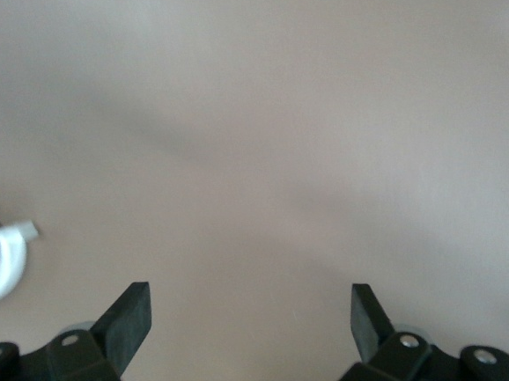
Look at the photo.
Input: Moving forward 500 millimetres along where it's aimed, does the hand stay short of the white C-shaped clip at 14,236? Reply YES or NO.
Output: NO
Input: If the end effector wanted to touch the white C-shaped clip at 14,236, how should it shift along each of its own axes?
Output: The gripper should go 27.8 centimetres left, 2.7 centimetres down and 21.2 centimetres forward.
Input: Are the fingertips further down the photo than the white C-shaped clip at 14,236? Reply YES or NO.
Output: YES.
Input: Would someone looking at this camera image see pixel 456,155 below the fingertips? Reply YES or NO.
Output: NO.
